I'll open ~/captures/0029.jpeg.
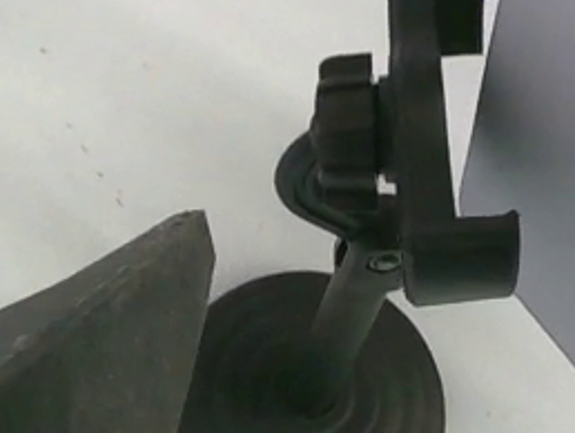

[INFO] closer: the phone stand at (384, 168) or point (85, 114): the phone stand at (384, 168)
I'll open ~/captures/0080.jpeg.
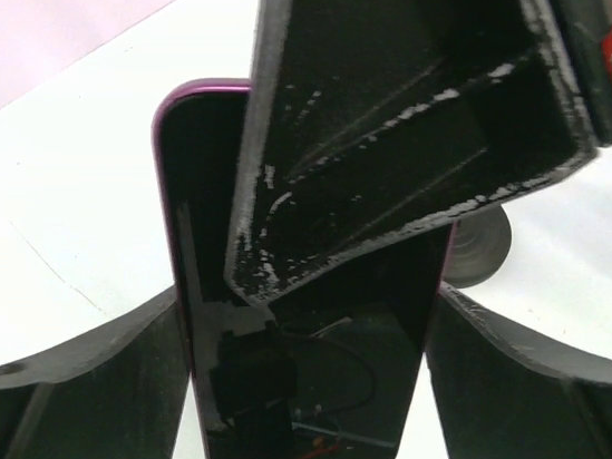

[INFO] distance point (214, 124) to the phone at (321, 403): 9.5 centimetres
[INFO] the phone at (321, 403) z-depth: 14.2 centimetres
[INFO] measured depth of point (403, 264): 11.7 centimetres
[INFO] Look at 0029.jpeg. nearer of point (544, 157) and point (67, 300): point (67, 300)
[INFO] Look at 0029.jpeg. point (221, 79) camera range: 44.5 centimetres
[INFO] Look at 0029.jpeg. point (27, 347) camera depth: 9.7 centimetres
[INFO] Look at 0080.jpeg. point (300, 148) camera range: 8.6 centimetres
